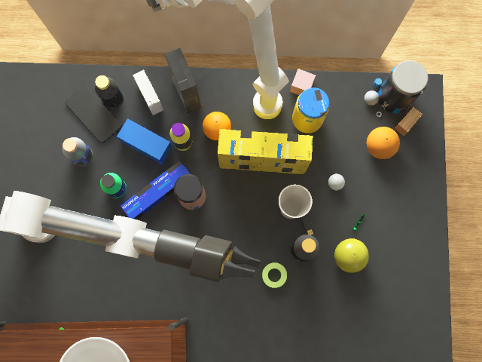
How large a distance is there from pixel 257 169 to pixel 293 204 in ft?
0.404

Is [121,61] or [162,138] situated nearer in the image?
[162,138]

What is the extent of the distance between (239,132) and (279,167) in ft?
0.492

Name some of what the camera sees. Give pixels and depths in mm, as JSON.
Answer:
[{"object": "ball", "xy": [336, 182], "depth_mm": 1432}, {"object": "block", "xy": [302, 81], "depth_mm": 1469}]

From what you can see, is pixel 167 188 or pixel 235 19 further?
pixel 235 19

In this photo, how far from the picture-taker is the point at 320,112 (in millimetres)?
1366

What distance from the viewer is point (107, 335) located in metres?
1.096

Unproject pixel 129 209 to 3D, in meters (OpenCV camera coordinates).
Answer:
(-0.265, 0.067, 1.418)

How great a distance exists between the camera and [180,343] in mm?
1386

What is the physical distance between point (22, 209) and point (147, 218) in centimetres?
42.1

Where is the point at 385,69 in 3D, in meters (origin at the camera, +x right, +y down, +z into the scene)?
(0.552, -0.423, 2.282)

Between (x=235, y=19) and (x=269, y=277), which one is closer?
(x=269, y=277)

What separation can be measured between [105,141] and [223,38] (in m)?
0.826

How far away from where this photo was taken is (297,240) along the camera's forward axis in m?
1.340

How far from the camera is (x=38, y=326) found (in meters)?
1.392

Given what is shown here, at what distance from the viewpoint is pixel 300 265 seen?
1435mm

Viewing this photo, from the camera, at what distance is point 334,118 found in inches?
59.11

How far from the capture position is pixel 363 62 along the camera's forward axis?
7.504 feet
